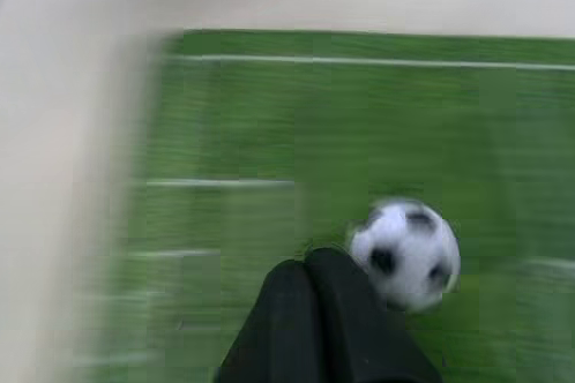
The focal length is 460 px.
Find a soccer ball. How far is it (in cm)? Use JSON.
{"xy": [405, 248], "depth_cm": 9.2}
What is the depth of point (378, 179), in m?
0.124
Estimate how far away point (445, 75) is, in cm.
14.2
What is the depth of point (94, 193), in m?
0.125
